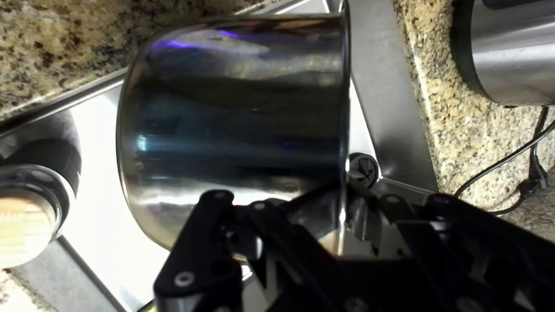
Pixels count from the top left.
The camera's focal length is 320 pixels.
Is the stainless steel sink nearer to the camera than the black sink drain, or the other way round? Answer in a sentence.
Of the black sink drain and the stainless steel sink, the one in front from the camera's view is the stainless steel sink.
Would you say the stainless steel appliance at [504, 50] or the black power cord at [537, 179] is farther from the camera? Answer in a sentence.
In terms of distance to the camera, between the stainless steel appliance at [504, 50] and the black power cord at [537, 179] the larger belongs to the black power cord.
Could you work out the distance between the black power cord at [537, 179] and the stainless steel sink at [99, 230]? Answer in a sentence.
As the crow flies, the black power cord at [537, 179] to the stainless steel sink at [99, 230] is 806 mm.
